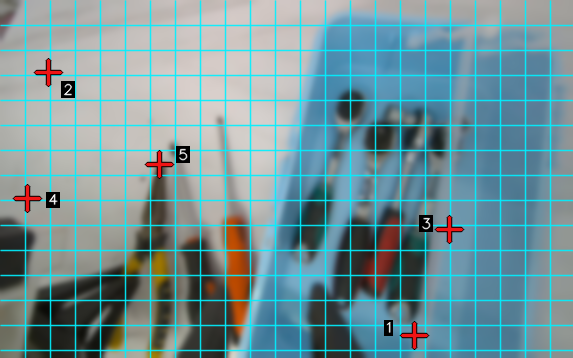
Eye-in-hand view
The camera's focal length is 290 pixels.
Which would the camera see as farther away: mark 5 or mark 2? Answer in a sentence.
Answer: Of mark 5 and mark 2, the one sitting further away is mark 2.
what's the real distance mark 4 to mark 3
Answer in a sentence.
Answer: Mark 4 and mark 3 sit about 0.471m from each other.
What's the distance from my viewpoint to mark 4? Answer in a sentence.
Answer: In camera coordinates, mark 4 has a depth of 0.346m.
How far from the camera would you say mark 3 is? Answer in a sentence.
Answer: From the viewpoint of this photo, mark 3 is 0.251m away.
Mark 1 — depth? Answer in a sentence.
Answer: In camera coordinates, mark 1 has a depth of 0.249m.
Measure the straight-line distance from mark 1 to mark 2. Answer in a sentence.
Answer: In the real scene, mark 1 and mark 2 are separated by 0.512m, point to point.
